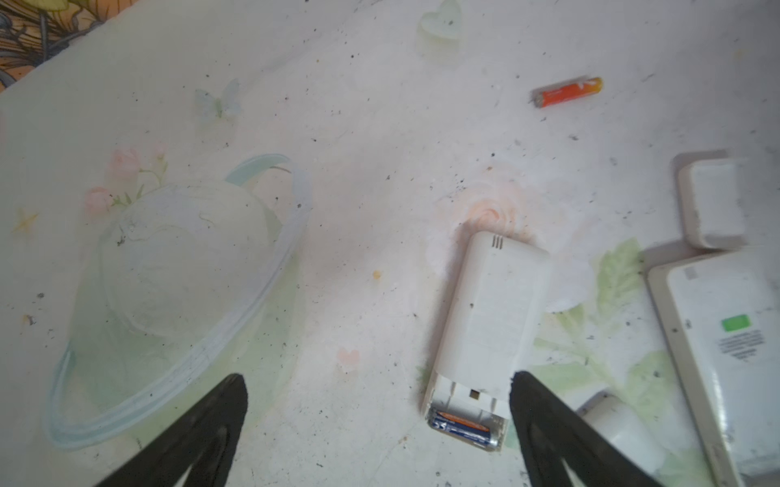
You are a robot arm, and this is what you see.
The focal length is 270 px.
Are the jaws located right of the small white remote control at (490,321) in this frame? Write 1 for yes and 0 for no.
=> 0
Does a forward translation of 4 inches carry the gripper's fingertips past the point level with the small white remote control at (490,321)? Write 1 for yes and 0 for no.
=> 1
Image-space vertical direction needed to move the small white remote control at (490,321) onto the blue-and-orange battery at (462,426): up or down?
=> down
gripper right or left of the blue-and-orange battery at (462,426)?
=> left
